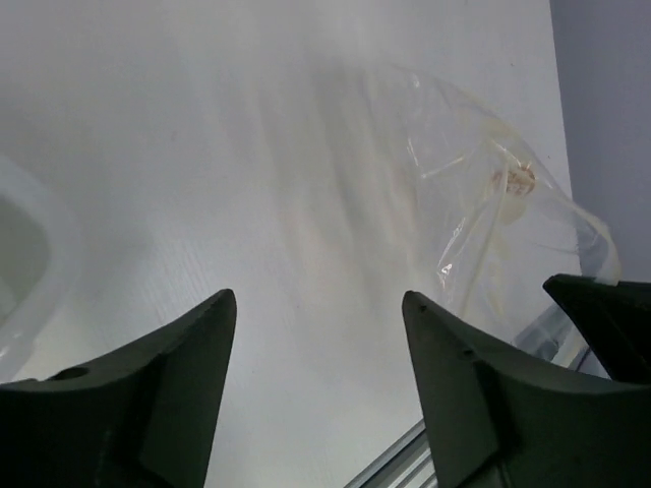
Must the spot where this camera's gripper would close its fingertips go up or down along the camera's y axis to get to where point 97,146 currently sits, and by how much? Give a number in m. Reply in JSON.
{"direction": "up", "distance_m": 0.092}

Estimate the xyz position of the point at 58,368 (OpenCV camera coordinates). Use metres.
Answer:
(-0.189, 0.085, 0.276)

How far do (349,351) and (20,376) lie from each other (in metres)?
0.28

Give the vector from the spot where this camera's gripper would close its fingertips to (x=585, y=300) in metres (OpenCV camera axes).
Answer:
(0.174, 0.016, 0.112)

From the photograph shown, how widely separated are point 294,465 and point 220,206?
0.27m

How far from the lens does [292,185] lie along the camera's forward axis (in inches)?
14.69

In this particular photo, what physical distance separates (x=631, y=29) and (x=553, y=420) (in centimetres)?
80.3

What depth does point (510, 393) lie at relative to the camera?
66 millimetres

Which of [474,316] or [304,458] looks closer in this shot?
[304,458]

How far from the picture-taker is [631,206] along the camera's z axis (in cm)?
69.7

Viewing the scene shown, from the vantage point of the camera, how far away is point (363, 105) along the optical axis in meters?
0.41

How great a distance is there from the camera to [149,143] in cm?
30.1

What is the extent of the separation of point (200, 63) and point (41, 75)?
0.11m

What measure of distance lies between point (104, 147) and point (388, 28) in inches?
12.44

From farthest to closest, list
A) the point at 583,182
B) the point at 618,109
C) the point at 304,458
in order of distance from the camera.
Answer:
the point at 583,182 > the point at 618,109 > the point at 304,458

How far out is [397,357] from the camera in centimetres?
46.7

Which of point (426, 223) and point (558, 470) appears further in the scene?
point (426, 223)

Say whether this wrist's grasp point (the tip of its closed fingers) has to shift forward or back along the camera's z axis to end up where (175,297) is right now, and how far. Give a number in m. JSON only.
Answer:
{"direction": "forward", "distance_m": 0.170}

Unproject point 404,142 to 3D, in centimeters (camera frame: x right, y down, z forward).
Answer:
(8.8, -12.0, 45.2)

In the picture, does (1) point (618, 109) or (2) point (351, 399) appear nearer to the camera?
(2) point (351, 399)

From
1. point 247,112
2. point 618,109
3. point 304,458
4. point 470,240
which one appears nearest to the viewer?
point 247,112

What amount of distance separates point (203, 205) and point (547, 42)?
1.990ft

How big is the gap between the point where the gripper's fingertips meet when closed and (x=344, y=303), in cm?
27.2

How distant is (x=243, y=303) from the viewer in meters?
0.35

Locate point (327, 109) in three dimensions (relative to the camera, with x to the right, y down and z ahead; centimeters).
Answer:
(0.0, -13.6, 39.0)

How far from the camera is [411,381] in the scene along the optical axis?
1.588 ft

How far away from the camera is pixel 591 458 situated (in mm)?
51
